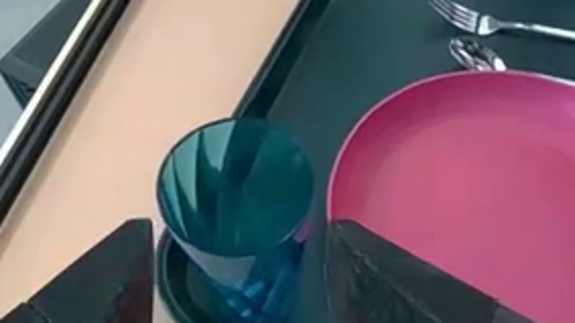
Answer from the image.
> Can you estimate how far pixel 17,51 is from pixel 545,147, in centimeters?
90.9 centimeters
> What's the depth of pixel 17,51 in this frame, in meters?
1.130 meters
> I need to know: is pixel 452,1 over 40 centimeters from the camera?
yes
